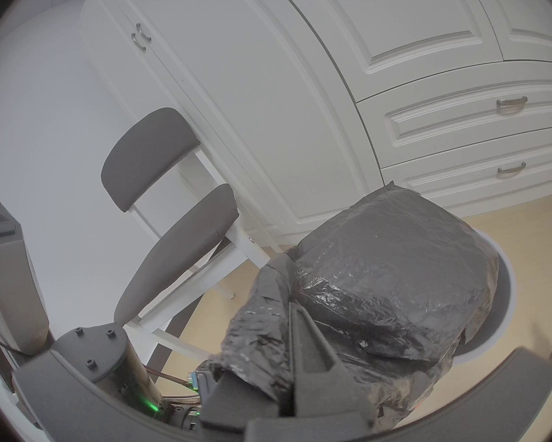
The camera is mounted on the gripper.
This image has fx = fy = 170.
(1) Which one is closer up, the spot at (374, 131) or the spot at (135, 174)?
Solution: the spot at (374, 131)
(2) Depth to the spot at (312, 174), please.
Solution: 495 mm
(3) How far does the camera sit from the spot at (333, 206)?
Solution: 552 mm
